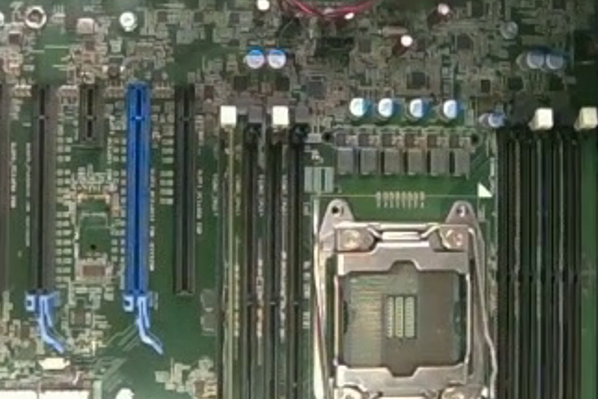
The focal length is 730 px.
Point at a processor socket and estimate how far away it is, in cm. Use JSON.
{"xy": [403, 344], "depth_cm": 32.1}
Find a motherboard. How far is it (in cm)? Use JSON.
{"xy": [244, 229], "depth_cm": 32.1}
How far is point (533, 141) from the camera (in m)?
0.323
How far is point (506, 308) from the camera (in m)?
0.323
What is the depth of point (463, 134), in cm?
32.7
